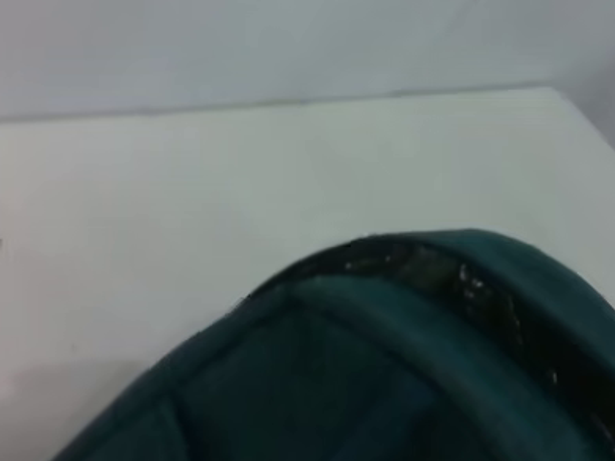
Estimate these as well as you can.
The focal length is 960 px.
Camera-to-point at (151, 153) range in inches? 20.3 inches
Camera-to-point at (106, 71) range in inches? 18.7 inches
Camera-to-point at (90, 400) range in inches? 15.5 inches
